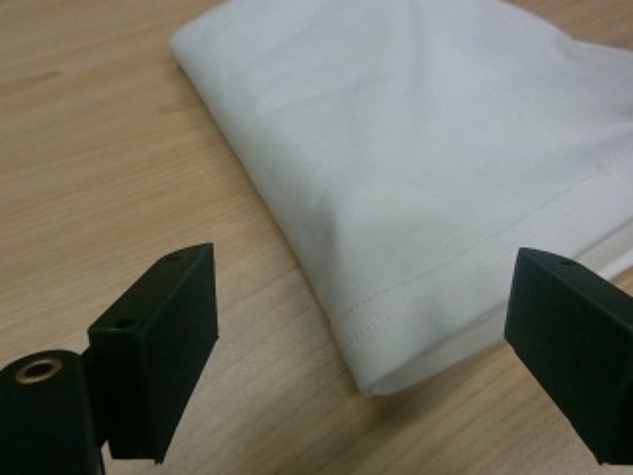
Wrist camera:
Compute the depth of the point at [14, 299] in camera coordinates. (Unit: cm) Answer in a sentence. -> Relative to the camera, the point at [14, 299] sits at a depth of 14.7 centimetres.
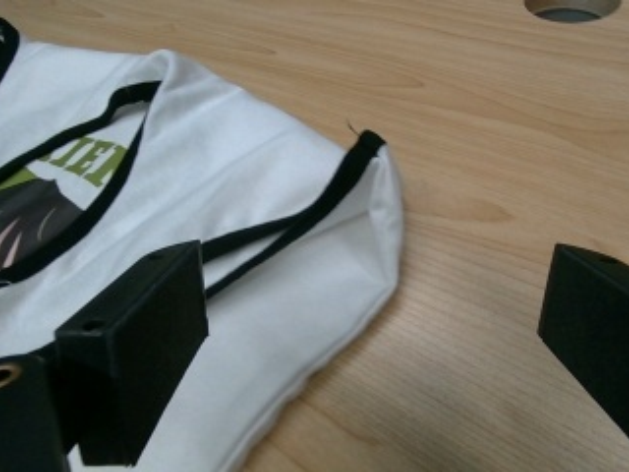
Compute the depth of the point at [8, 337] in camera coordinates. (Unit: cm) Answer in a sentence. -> Relative to the camera, the point at [8, 337] sits at a depth of 16.6 centimetres.
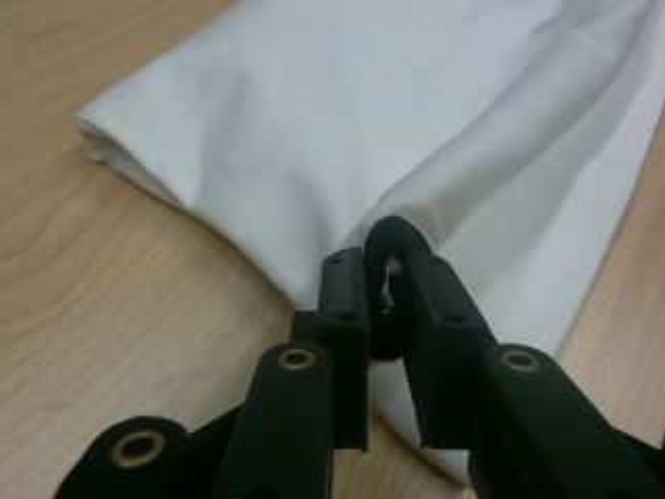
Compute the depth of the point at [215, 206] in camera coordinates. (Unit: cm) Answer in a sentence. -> Relative to the camera, the point at [215, 206] sits at a depth of 13.7 centimetres.
